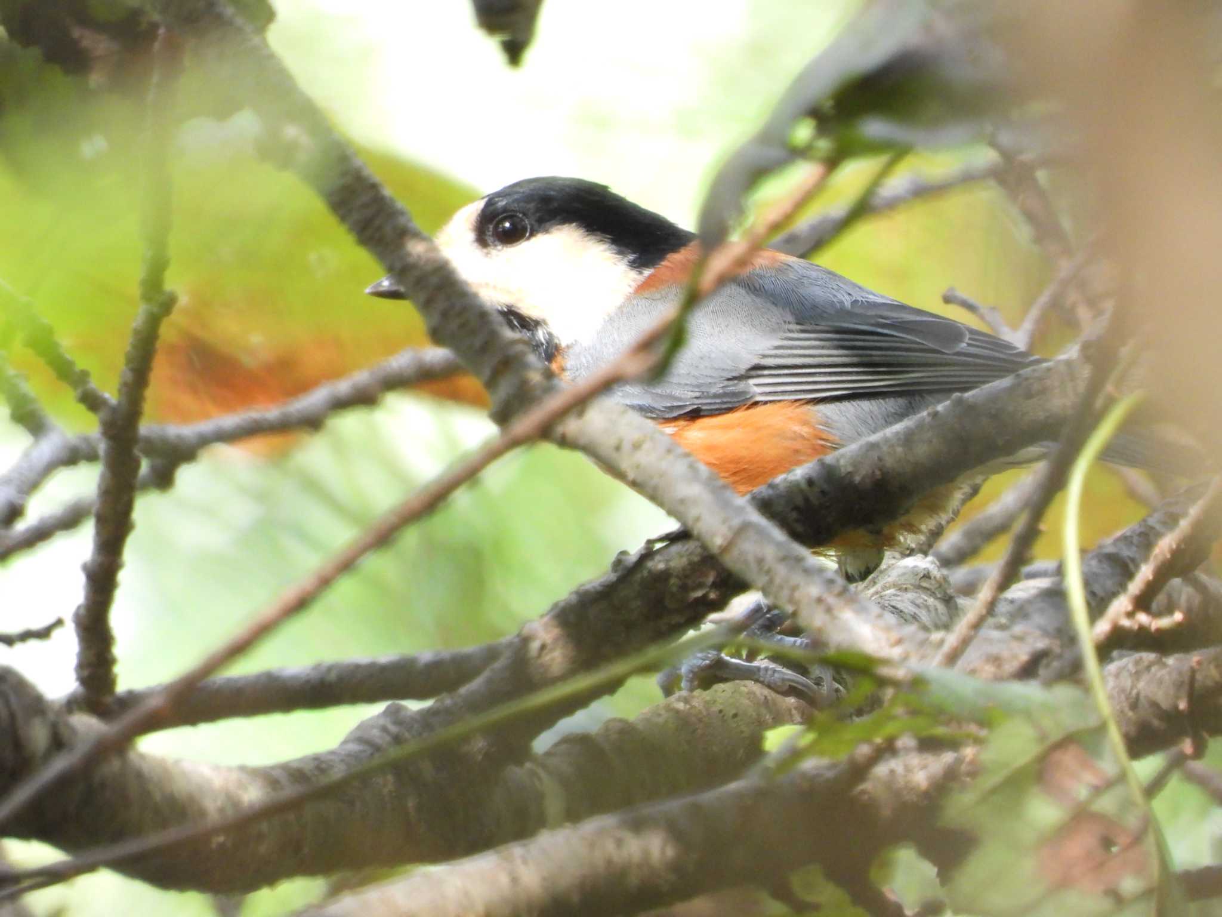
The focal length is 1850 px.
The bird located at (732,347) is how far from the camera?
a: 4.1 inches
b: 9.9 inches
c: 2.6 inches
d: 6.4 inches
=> b
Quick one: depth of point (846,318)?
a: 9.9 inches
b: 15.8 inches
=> a
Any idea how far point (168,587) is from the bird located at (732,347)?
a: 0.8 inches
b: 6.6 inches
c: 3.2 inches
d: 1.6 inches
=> c
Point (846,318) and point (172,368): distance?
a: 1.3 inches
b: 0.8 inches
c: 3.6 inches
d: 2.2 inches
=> c
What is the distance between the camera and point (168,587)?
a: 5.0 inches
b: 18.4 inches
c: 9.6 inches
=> c
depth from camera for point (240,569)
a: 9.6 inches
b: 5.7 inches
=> a
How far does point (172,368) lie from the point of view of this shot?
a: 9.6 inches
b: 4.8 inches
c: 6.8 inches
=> a
